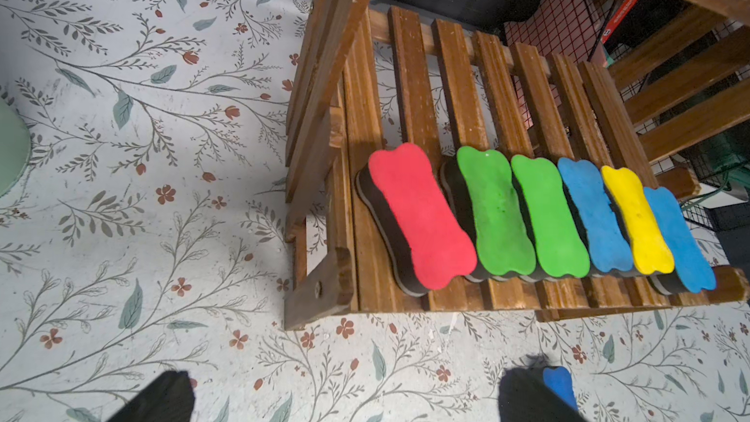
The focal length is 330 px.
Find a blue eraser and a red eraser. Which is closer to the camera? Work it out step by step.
Blue eraser: pixel (556, 376), depth ≈ 32.2 cm
Red eraser: pixel (443, 250), depth ≈ 15.4 cm
Comparison: 15.4 < 32.2
Closer: red eraser
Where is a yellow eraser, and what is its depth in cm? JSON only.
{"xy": [653, 258], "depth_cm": 20.1}
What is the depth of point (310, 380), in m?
0.272
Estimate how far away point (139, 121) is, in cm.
30.9
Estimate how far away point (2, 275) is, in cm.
23.6
